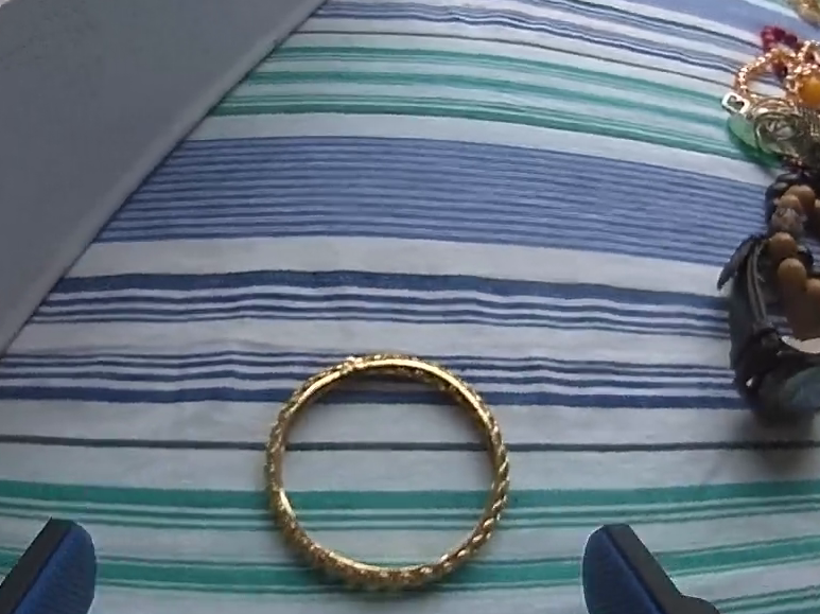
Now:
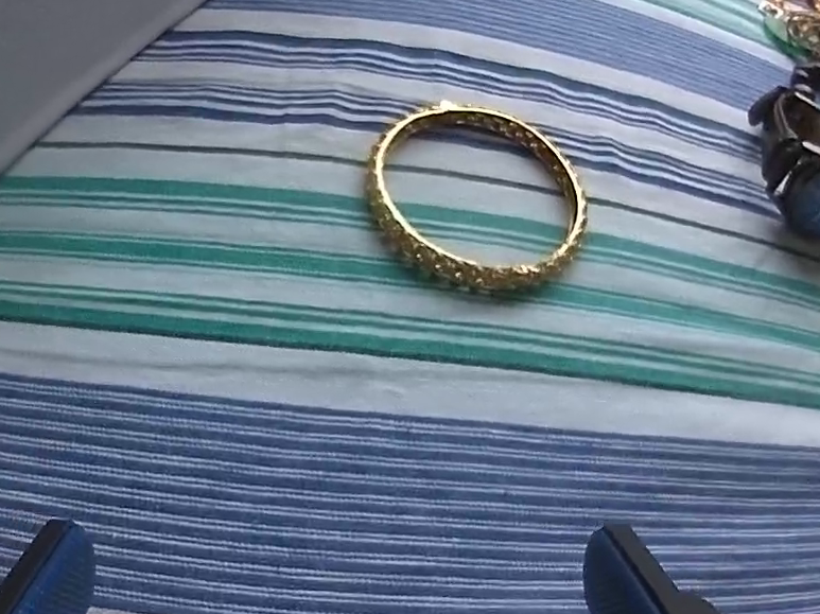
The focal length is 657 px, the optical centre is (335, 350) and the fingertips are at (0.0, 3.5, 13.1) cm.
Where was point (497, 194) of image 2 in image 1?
[408, 464]
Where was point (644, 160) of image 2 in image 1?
[582, 376]
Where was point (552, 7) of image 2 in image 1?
[481, 173]
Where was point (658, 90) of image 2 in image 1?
[602, 267]
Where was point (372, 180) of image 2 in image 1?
[270, 476]
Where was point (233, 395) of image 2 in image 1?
out of view
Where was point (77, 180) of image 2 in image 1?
out of view
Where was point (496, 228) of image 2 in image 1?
[407, 508]
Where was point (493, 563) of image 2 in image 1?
out of view
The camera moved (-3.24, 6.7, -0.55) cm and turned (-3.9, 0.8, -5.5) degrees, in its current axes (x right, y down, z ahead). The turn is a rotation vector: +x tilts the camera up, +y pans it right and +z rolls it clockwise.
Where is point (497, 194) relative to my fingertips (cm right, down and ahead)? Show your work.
Same point in image 1: (408, 464)
Lens distortion: small
With the camera's turn undone = (408, 464) rotated by (3.9, -0.8, 5.5) degrees = (389, 424)
Shift in y = 424 - 194 = 230 px
Pixels from centre = 424 - 350 = 74 px
Depth = (focal length · move down - pixels from centre · move ahead) / shift = (657 · 6.7 - 74 · (-0.55)) / 230 = (4401.9 - (-40.7)) / 230 = 4442.6 / 230 = 19.3 cm
Right of the camera ≈ 5.0 cm
Down from the camera ≈ -4.8 cm
From the fingertips = (right, down, depth) - fingertips = (5.0, -4.8, 19.3) - (0.0, 3.5, 13.1) = (5.0, -8.3, 6.2) cm
Between the fingers? no
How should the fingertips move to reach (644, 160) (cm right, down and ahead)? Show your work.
Same point in image 1: (582, 376)
Lens distortion: too large to triangulate
Depth by eye ≈ 20.2 cm
Right of the camera ≈ 10.7 cm
Down from the camera ≈ -6.6 cm
From the fingertips = (right, down, depth) - fingertips = (10.7, -6.6, 20.2) - (0.0, 3.5, 13.1) = (10.7, -10.1, 7.1) cm
Between the fingers? no
